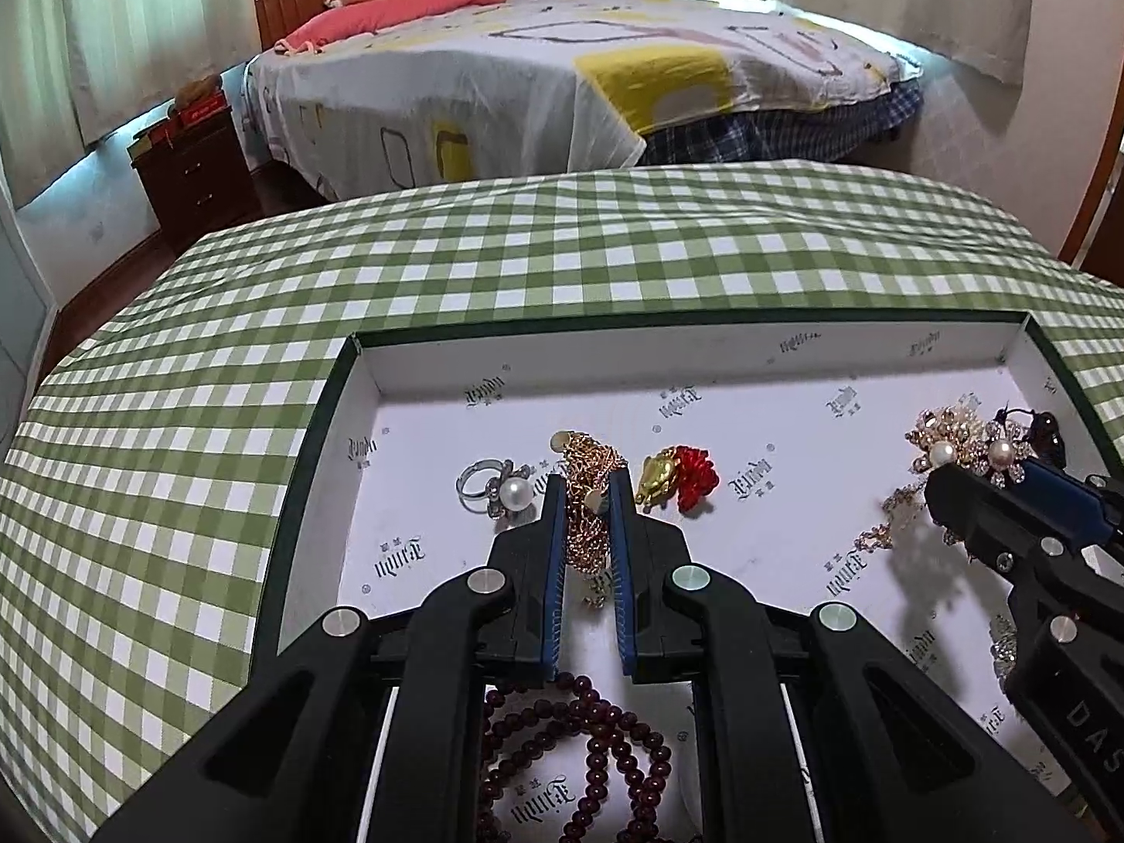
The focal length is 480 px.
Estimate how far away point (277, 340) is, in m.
0.221
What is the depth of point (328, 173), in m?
0.968
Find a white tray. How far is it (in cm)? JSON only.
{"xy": [804, 412], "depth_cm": 17.8}
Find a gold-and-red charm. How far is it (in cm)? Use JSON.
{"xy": [683, 472], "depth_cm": 15.2}
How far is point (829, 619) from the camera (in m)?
0.063
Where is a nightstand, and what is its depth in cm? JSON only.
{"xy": [211, 203], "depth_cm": 135.6}
